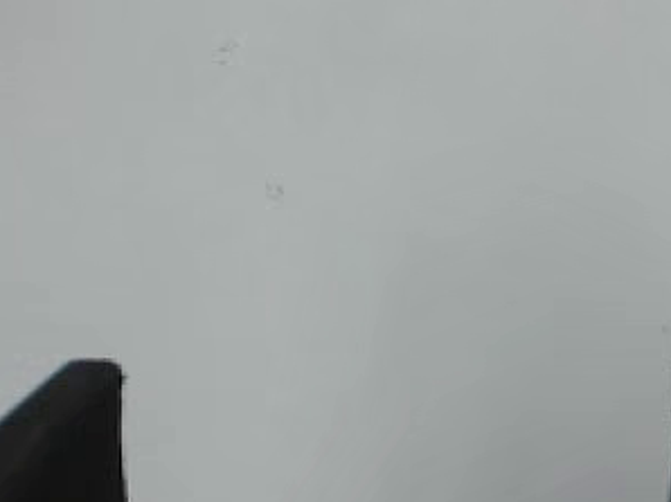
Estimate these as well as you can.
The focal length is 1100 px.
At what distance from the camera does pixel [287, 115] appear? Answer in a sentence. The camera is 40.5cm from pixel [287, 115].
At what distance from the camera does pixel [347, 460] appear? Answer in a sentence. The camera is 33.7cm from pixel [347, 460].
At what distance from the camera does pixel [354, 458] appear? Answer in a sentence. The camera is 33.7cm from pixel [354, 458].
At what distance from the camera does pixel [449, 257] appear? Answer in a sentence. The camera is 36.9cm from pixel [449, 257].
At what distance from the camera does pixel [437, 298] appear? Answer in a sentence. The camera is 36.2cm from pixel [437, 298].
